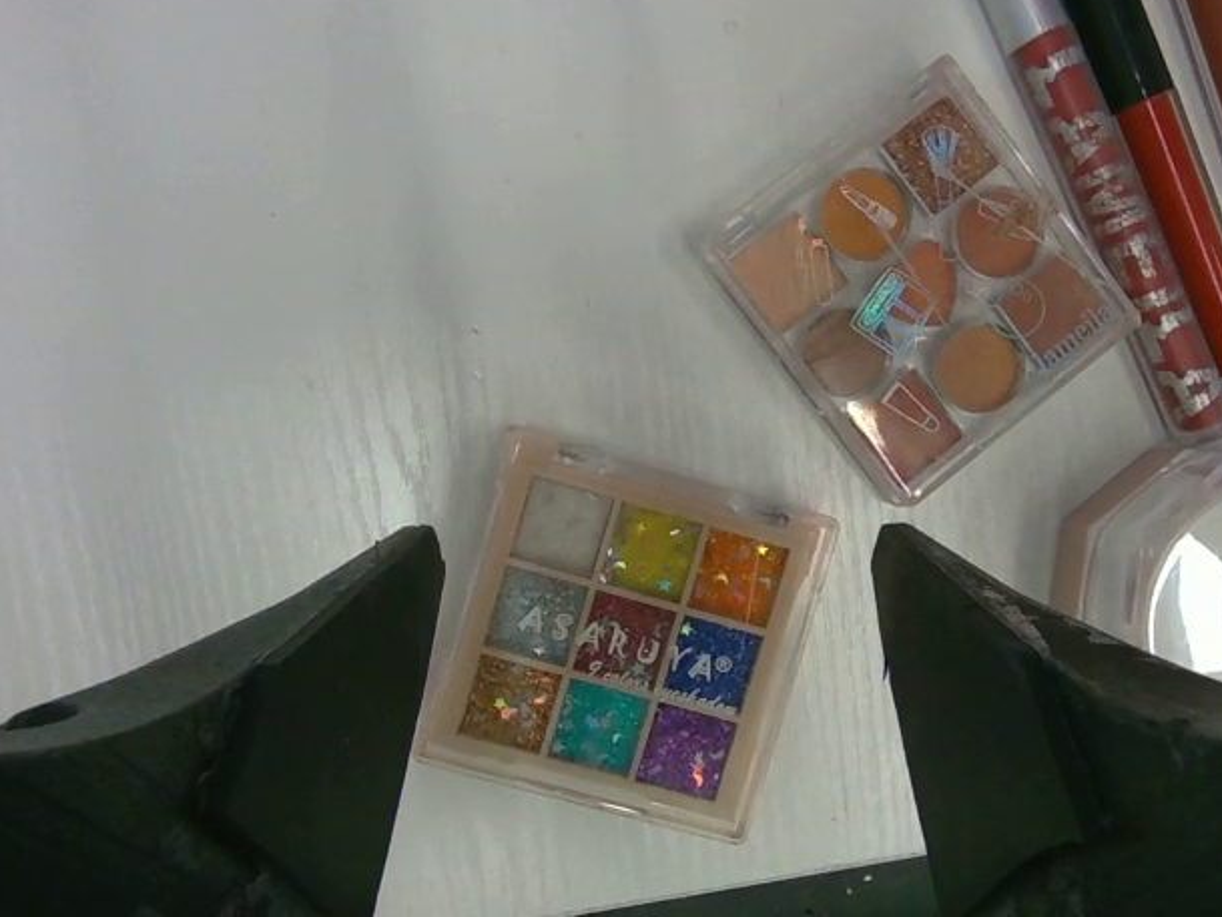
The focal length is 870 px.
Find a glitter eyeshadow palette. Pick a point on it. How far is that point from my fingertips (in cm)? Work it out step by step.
Where the fingertips would meet: at (656, 547), depth ≈ 14.9 cm
Glitter eyeshadow palette: at (621, 667), depth ≈ 18.1 cm
Forward = object depth − fingertip depth = 18.1 − 14.9 = 3.2 cm
Right of the fingertips ≈ -0.8 cm
Down from the fingertips ≈ 2.9 cm
Total distance = √(forward² + right² + down²) = √(3.2² + (-0.8)² + 2.9²) = 4.4 cm
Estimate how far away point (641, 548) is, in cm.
18.0
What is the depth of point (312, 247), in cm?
17.8
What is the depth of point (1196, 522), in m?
0.169
